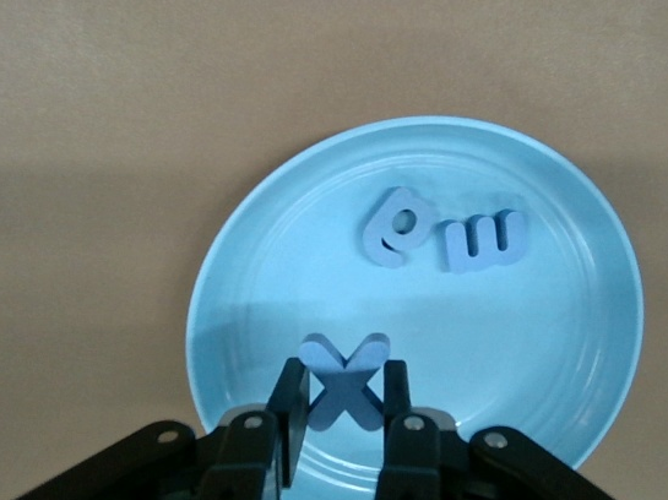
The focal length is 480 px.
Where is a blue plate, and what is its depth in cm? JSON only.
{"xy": [525, 343], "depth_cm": 23.0}
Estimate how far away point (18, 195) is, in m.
0.195
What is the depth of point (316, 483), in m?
0.224
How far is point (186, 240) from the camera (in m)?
0.207
